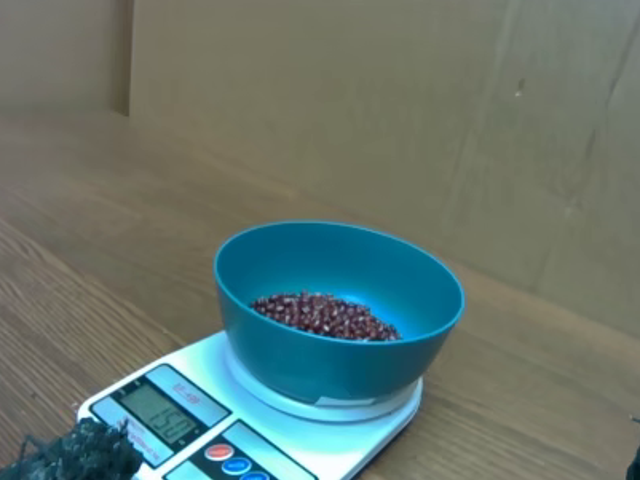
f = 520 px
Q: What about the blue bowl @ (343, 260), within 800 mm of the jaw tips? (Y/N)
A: Y
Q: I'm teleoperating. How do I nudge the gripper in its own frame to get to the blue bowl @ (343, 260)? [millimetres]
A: 37 left, 106 down and 317 forward
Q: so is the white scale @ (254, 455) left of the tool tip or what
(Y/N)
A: Y
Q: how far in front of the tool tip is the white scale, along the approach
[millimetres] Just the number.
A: 154
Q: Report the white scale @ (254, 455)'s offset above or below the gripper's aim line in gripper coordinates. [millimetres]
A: 157 down
